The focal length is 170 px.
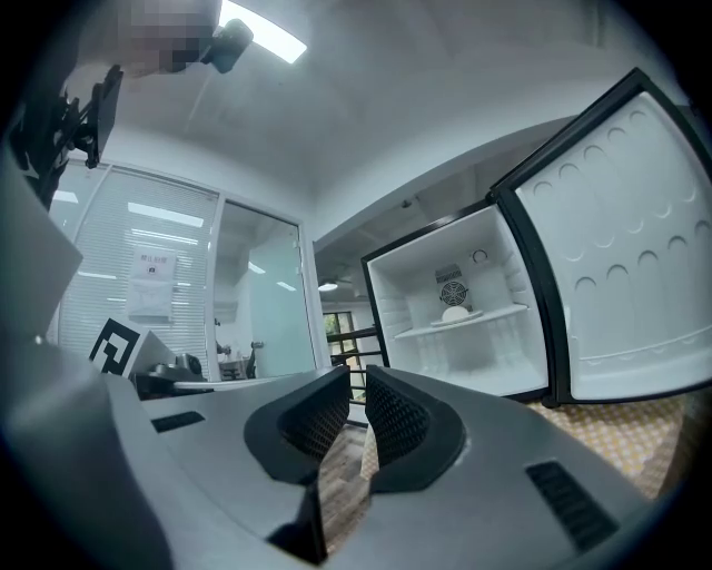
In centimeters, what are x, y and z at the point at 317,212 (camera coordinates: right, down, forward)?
(-49.7, -94.8, 206.1)

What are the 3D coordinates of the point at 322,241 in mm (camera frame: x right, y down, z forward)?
(-420, -547, 2033)

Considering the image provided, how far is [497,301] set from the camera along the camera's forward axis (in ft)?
1.433

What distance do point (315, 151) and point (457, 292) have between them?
2421mm

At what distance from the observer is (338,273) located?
420.5 cm

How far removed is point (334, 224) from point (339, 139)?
111.5 cm

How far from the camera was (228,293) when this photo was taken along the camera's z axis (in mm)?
1149

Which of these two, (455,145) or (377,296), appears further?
(455,145)

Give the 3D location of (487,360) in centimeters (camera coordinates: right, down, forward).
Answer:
(42.6, 24.2, 43.7)

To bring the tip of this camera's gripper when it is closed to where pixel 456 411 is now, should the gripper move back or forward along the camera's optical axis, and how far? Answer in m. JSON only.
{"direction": "back", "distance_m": 0.052}

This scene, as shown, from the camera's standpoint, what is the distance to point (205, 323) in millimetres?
892

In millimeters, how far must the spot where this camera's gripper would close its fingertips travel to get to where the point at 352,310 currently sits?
4312

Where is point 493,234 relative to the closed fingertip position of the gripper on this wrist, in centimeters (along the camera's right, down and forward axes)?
(38.5, -19.3, 27.2)

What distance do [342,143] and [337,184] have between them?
21.55 inches

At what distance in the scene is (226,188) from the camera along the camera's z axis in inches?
46.10

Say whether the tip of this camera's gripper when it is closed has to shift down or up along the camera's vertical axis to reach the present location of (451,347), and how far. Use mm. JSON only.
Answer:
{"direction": "down", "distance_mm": 166}

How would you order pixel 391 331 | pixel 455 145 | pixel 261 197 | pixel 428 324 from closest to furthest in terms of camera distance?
pixel 391 331, pixel 428 324, pixel 455 145, pixel 261 197

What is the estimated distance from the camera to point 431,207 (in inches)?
111.04

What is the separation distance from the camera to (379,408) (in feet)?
0.298

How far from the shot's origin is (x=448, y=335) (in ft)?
1.751

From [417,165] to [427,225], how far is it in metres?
1.346

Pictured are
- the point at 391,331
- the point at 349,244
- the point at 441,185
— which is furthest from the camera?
the point at 349,244

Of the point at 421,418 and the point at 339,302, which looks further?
the point at 339,302

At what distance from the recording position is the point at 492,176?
6.325ft

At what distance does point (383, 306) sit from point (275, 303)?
1.291 metres

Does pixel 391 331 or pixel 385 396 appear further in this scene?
pixel 391 331

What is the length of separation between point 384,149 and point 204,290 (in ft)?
6.878
